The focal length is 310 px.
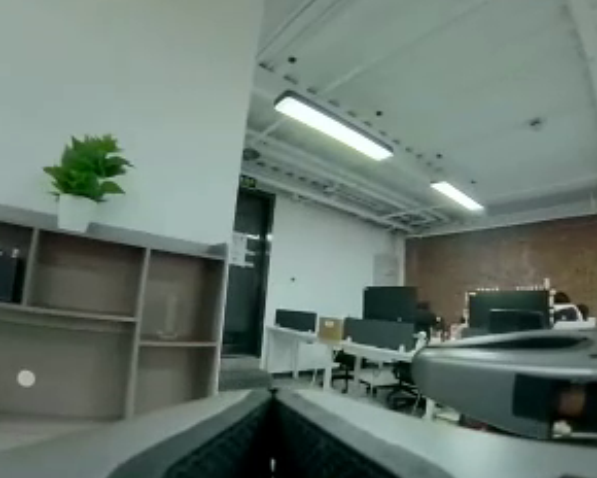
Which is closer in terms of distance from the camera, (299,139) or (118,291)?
(118,291)

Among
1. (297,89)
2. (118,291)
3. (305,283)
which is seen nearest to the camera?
(118,291)

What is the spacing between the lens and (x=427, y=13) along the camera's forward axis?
159.3 centimetres

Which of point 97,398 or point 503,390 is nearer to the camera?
point 503,390

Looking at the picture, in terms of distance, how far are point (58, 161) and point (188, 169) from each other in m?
0.42

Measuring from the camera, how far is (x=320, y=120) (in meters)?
2.12

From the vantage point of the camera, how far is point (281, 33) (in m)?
1.85

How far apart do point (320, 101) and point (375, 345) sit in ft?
7.31

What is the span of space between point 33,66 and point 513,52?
265.8cm

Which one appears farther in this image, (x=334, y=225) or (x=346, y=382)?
(x=334, y=225)

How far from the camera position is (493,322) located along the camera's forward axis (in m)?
1.49

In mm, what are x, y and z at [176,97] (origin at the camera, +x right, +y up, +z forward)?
(-440, 518, 1017)

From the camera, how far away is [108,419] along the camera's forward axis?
754 mm

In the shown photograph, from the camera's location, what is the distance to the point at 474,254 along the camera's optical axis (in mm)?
4872

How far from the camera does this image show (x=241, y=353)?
12.928 ft

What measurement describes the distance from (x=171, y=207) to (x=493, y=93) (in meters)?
2.61

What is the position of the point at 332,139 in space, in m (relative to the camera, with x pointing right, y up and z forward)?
(0.362, 1.045, 3.152)

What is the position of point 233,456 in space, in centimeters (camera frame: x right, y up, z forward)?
(-1.8, -6.4, 7.8)

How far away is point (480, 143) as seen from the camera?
296.7 centimetres

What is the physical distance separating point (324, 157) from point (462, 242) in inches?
123.60

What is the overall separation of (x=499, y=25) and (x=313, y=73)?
1339 mm

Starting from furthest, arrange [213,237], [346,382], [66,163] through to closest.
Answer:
[346,382] > [213,237] > [66,163]

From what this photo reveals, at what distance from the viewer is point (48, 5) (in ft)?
2.37
